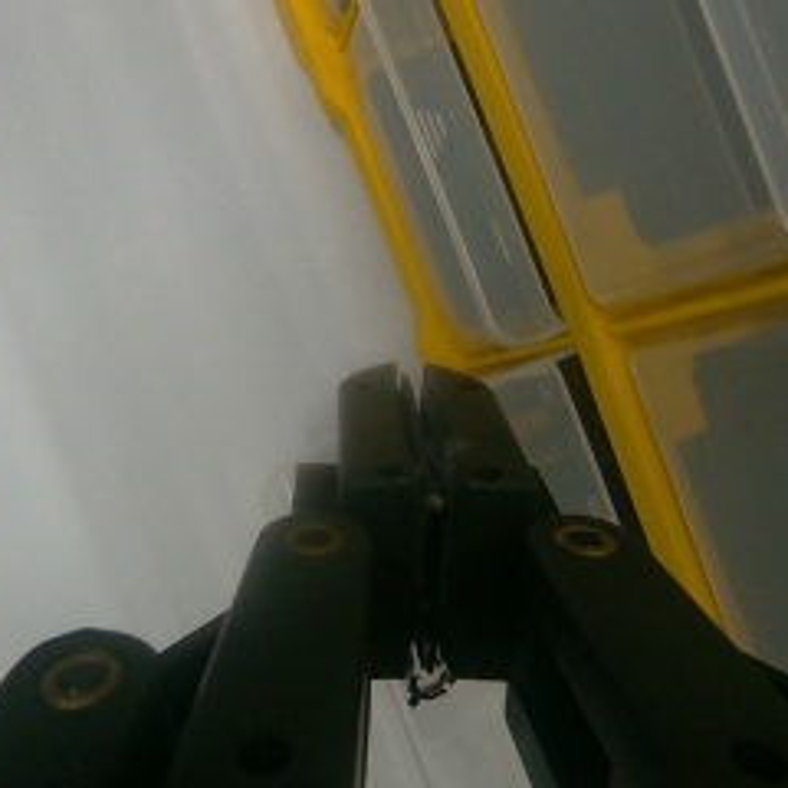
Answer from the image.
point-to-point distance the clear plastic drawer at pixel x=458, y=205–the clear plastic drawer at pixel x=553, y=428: 6.4 cm
